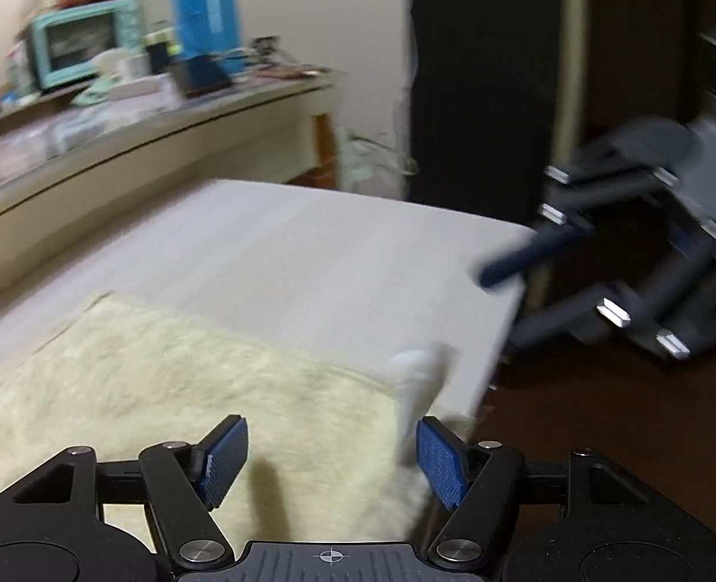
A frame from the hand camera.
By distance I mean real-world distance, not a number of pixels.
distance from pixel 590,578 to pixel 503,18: 30.7 in
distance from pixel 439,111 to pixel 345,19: 20.5 in
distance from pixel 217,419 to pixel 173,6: 31.5 in
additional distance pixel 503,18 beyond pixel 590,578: 22.0 in
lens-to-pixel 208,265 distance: 11.7 in
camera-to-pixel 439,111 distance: 29.4 in
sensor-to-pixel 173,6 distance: 25.1 in
